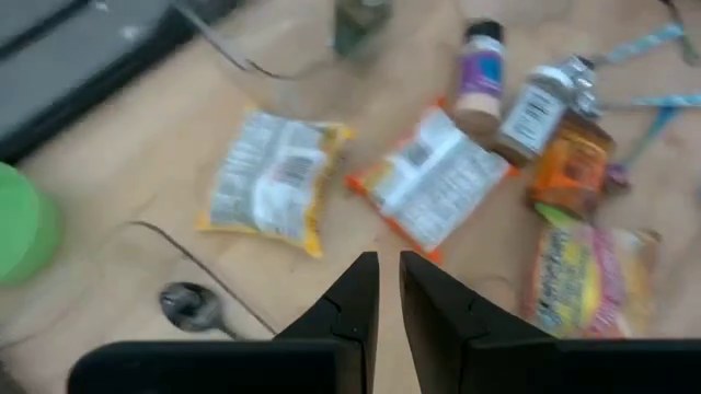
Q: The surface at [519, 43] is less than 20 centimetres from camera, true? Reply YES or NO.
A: NO
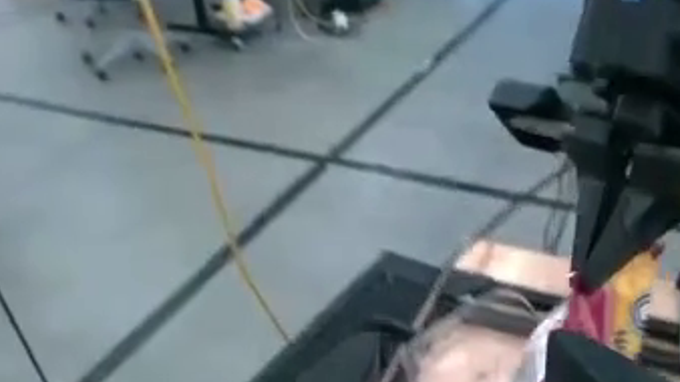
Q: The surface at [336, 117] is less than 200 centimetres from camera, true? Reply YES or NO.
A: NO
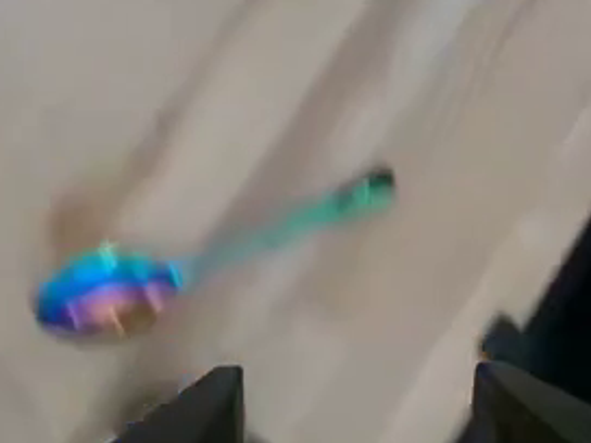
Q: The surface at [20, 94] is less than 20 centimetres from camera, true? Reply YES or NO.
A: NO
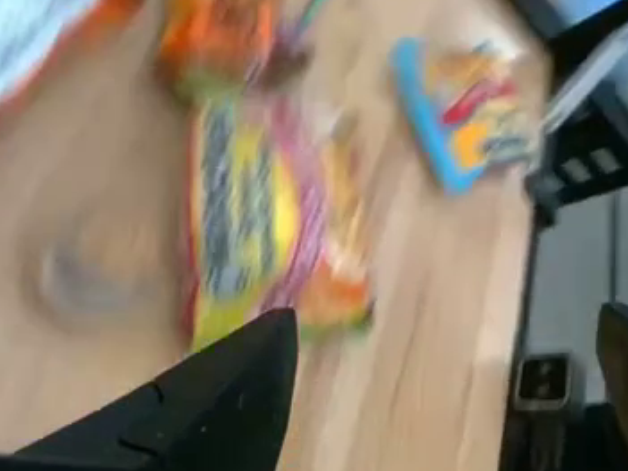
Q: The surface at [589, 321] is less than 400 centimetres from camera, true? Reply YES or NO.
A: YES
